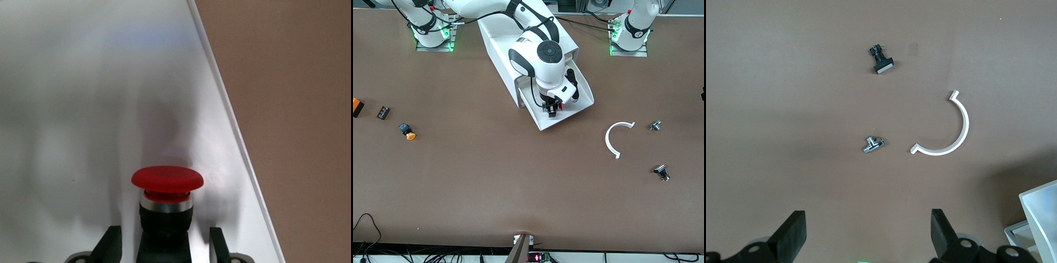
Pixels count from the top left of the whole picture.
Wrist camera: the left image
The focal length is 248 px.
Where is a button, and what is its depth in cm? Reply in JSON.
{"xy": [167, 178], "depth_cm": 13.2}
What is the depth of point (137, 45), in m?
0.146
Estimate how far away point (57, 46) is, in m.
0.144
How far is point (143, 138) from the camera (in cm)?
15.4
